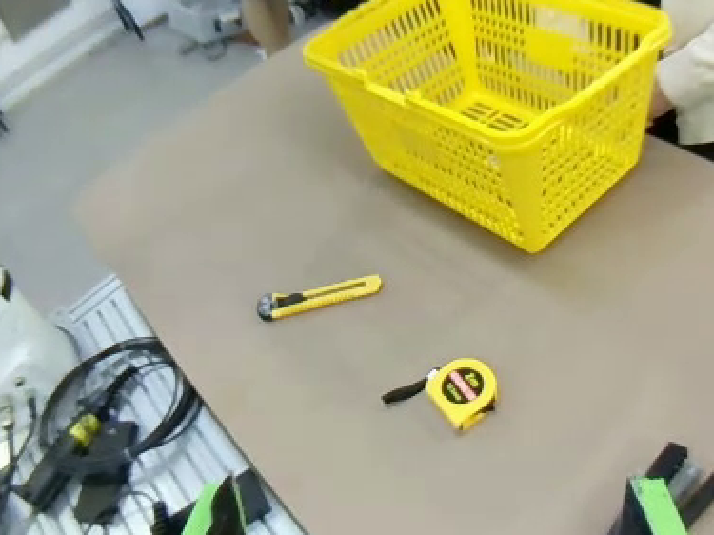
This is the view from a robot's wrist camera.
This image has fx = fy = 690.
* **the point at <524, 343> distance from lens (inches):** 25
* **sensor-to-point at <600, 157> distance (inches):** 26
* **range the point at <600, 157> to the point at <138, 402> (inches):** 27
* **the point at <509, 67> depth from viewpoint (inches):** 34
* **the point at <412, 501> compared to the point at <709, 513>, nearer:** point at <709, 513>
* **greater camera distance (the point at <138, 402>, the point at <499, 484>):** point at <138, 402>
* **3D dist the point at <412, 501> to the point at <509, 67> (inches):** 22
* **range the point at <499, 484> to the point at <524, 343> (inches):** 6
